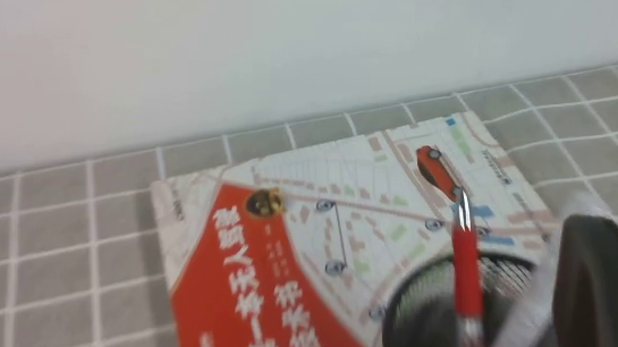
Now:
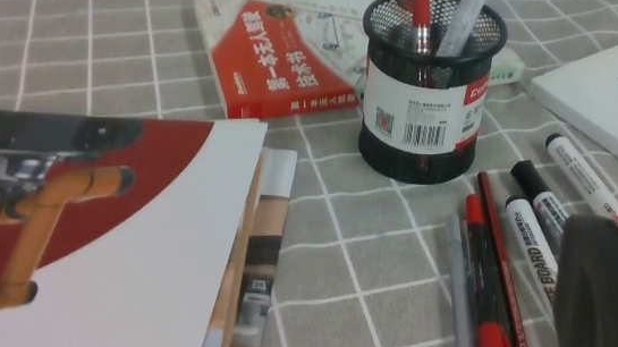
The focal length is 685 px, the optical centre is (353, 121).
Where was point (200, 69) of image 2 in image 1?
[158, 313]
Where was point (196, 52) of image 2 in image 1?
[154, 278]
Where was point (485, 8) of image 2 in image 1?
hidden
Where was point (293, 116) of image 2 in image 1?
out of view
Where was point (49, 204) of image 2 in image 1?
out of view
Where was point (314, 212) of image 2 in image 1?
out of view
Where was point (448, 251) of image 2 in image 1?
out of view
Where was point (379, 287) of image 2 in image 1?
out of view
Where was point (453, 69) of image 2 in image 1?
out of view
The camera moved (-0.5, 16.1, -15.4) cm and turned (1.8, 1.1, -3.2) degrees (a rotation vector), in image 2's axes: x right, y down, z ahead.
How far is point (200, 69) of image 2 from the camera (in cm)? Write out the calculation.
In image 1: (158, 313)
Lens distortion: small
Corrected for the turn = (158, 313) rotated by (-1.8, -1.1, 3.2) degrees = (131, 326)
Shift in y = 326 - 69 = 257 px
Pixels from centre = 326 - 121 = 205 px
Depth = (focal length · move down - pixels from centre · move ahead) / shift = (685 · 16.1 - 205 · (-15.4)) / 257 = (11028.5 - (-3157)) / 257 = 14185.5 / 257 = 55.2 cm
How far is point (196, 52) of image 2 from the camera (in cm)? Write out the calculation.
In image 1: (154, 278)
Lens distortion: small
Corrected for the turn = (154, 278) rotated by (-1.8, -1.1, 3.2) degrees = (129, 290)
Shift in y = 290 - 52 = 238 px
Pixels from centre = 290 - 121 = 169 px
Depth = (focal length · move down - pixels from centre · move ahead) / shift = (685 · 16.1 - 169 · (-15.4)) / 238 = (11028.5 - (-2602.6)) / 238 = 13631.1 / 238 = 57.3 cm
